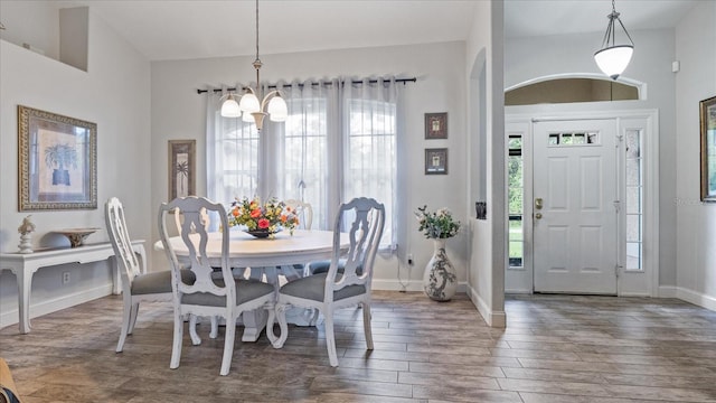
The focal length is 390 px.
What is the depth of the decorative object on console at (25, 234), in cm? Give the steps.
Endpoints: (26, 215), (26, 253)
True size ≈ 31.0 cm
Size in pixels = 253 - 215 = 38 px
Depth = focal length · true size / size in pixels = 390 · 31.0 / 38 = 318.2 cm
